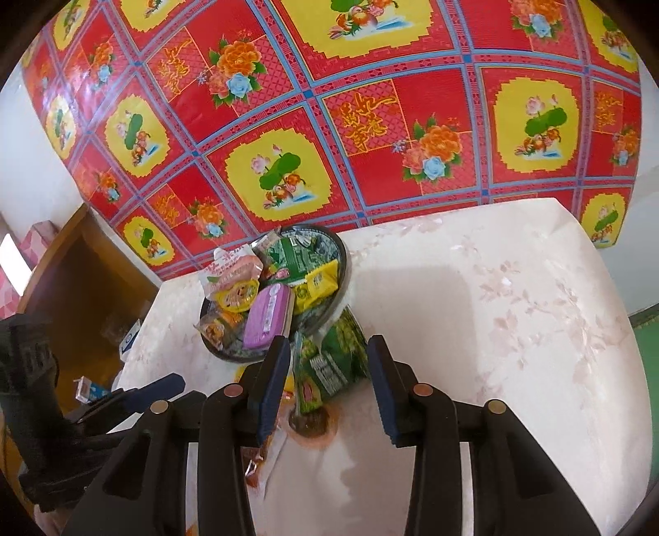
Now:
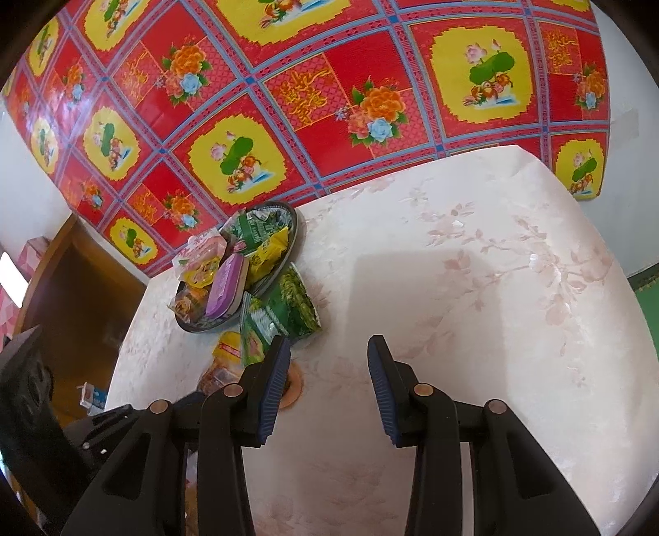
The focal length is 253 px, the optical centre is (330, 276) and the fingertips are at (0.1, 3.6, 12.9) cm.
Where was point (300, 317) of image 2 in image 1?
[359, 366]
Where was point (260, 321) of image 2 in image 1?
[321, 370]
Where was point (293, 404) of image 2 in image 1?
[329, 444]
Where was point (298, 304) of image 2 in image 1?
[360, 355]
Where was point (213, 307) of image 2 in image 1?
[255, 340]
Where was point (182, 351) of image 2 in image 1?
[207, 374]
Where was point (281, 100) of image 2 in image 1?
[339, 122]
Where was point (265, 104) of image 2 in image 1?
[321, 122]
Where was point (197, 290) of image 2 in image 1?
[231, 314]
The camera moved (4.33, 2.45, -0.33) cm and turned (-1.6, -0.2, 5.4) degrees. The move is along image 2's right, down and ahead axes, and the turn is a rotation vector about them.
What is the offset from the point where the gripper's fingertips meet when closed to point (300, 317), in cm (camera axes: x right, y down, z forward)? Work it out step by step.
In image 1: (359, 366)
Lens distortion: small
Corrected for the turn = (359, 366) rotated by (1.6, 0.2, -5.4) degrees = (368, 355)
Parallax in x = 368 − 300 = 68 px
Pixels from centre = 368 − 330 = 38 px
Depth = (focal length × move right − pixels from centre × move ahead) ÷ parallax = (253 × 4.33 − 38 × (-0.33)) ÷ 68 = (1095.49 − (-12.54)) ÷ 68 = 1108.03 ÷ 68 = 16.3 cm
Right of the camera = (x − centre x) × depth ÷ focal length = (300 − 330) × 16.3 ÷ 253 = -1.9 cm
Down from the camera = (y − centre y) × depth ÷ focal length = (317 − 276) × 16.3 ÷ 253 = 2.6 cm
Offset = (right, down, depth) − fingertips = (-1.9, 2.6, 16.3) − (0.1, 3.6, 12.9) = (-2.0, -1.0, 3.4) cm
If I closed now, would that point be between the fingertips? no
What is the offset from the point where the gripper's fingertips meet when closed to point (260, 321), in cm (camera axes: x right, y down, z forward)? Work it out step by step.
In image 1: (321, 370)
Lens distortion: small
Corrected for the turn = (321, 370) rotated by (1.6, 0.2, -5.4) degrees = (330, 362)
Parallax in x = 330 − 260 = 70 px
Pixels from centre = 330 − 330 = 0 px
Depth = (focal length × move right − pixels from centre × move ahead) ÷ parallax = (253 × 4.33 − 0 × (-0.33)) ÷ 70 = (1095.49 − 0) ÷ 70 = 1095.49 ÷ 70 = 15.6 cm
Right of the camera ≈ -4.5 cm
Down from the camera ≈ 2.9 cm
Offset = (right, down, depth) − fingertips = (-4.5, 2.9, 15.6) − (0.1, 3.6, 12.9) = (-4.6, -0.7, 2.7) cm
If I closed now, would that point be between the fingertips? no
